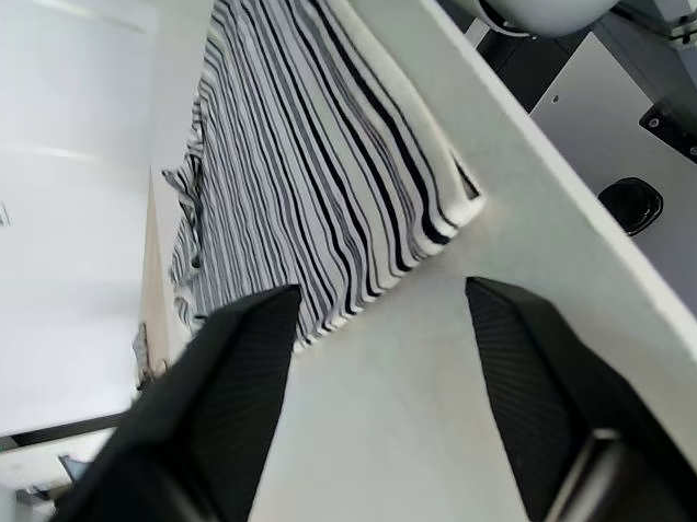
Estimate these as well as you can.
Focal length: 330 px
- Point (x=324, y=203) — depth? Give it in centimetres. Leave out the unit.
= 16.4
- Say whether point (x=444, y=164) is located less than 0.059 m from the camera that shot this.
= no
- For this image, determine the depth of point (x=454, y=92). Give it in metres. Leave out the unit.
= 0.116
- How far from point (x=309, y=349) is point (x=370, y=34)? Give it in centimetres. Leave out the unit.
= 15.8
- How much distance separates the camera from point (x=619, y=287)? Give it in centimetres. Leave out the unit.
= 7.9
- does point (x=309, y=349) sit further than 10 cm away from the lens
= yes
